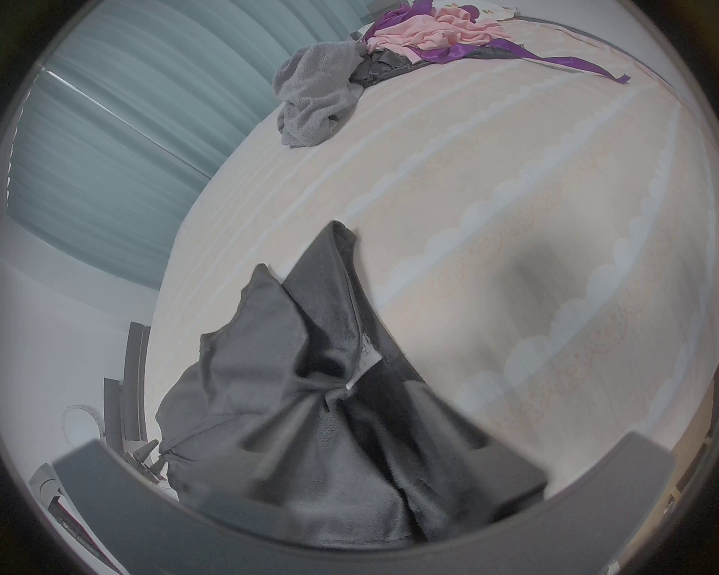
Can you see whether point (285, 160) or point (351, 133) is farther from the camera?
=> point (285, 160)
From the camera, how far is point (412, 316) in centimeters? Just the number.
=> 10.8
Identify the one closer to the camera: point (459, 272) or point (336, 225).
=> point (459, 272)
point (464, 267) or point (215, 208) nearer to camera
=> point (464, 267)
Checking: how far is point (285, 160) from point (464, 267) in centimeters? Just the number.
=> 33.0
